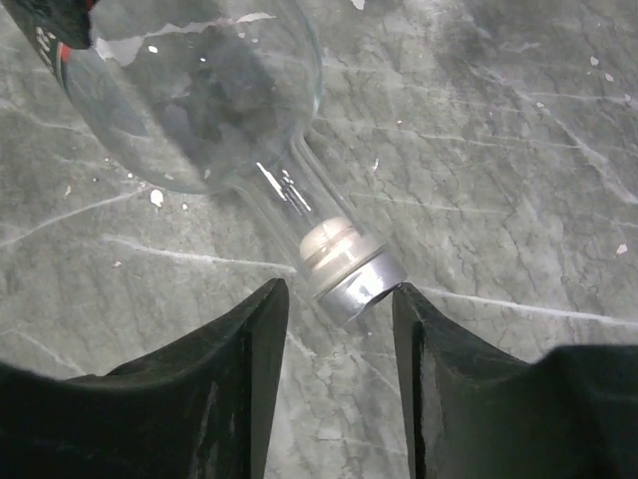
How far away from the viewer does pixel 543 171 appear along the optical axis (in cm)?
19.9

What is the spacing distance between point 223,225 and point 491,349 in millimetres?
158

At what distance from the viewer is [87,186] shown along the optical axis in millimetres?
227

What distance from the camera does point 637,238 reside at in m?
0.190

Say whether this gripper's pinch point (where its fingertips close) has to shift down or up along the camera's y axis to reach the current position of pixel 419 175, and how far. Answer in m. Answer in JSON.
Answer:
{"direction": "up", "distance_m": 0.049}

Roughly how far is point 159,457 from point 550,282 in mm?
186

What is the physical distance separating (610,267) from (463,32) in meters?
0.135

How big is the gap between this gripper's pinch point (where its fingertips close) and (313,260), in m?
0.014

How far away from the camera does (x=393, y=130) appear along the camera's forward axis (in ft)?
0.689

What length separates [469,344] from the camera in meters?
0.085

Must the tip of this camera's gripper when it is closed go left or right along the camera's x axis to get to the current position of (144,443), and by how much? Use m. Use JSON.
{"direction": "left", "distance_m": 0.029}

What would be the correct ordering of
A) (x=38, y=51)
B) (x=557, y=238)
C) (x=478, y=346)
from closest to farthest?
(x=478, y=346), (x=38, y=51), (x=557, y=238)

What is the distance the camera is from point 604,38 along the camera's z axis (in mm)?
201

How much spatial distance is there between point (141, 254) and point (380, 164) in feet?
0.411

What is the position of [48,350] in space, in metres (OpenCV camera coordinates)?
(-0.131, 0.054, 0.221)

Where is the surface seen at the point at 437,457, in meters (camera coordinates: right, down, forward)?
(0.017, 0.032, 0.062)

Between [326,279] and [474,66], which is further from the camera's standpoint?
[474,66]

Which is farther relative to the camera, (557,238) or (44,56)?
(557,238)

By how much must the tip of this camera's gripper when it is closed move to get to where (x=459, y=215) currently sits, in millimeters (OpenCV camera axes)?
(60, -30, 53)

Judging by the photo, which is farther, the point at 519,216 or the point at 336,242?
the point at 519,216

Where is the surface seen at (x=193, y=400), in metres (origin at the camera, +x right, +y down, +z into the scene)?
(-0.018, 0.023, 0.064)

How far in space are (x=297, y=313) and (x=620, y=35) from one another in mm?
210

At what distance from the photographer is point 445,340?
0.087 metres

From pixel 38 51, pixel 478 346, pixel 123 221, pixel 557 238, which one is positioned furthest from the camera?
pixel 123 221

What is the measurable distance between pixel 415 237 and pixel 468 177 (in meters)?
0.039

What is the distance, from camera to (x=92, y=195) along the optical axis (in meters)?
0.226

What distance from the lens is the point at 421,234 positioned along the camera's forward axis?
20.3 cm
